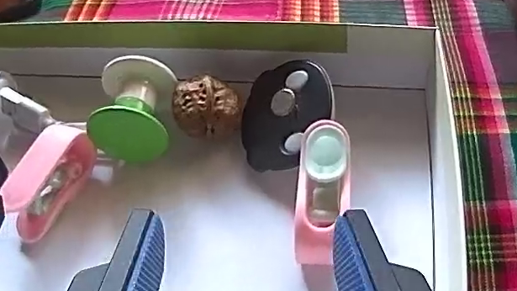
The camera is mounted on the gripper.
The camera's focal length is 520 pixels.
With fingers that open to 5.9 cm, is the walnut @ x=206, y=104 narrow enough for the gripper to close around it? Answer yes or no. Yes
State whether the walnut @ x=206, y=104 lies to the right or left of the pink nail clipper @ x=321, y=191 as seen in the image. Left
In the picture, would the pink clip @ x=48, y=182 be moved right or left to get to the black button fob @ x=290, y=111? Right
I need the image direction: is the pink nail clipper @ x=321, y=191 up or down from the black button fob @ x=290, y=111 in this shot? Down
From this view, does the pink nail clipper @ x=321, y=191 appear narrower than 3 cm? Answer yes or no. Yes
